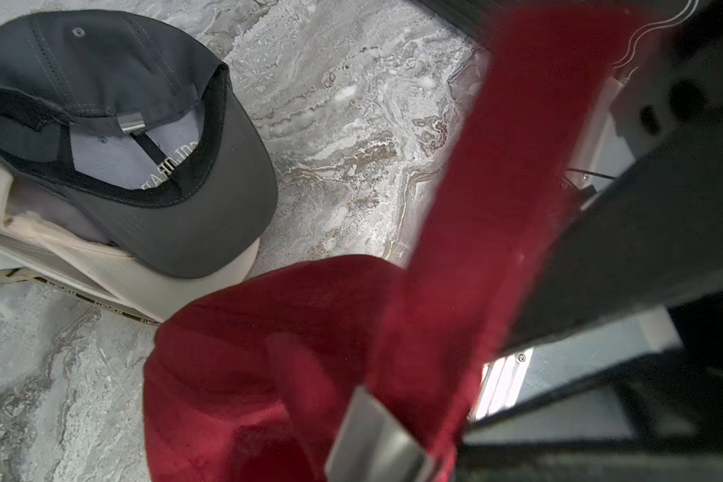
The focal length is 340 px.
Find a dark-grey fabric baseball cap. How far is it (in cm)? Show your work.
Location: (95, 99)
Edges: (68, 201), (186, 34)
Span in the image = √((186 − 68)² + (201 − 34)²) = 204 px
Actual span ≈ 18.0 cm
Depth = focal length × actual span / span in the image = 340 × 18.0 / 204 = 30.0 cm
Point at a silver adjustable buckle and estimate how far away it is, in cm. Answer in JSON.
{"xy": [379, 467], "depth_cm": 7.3}
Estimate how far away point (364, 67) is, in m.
0.44
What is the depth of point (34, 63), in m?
0.28
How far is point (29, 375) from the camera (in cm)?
33.8
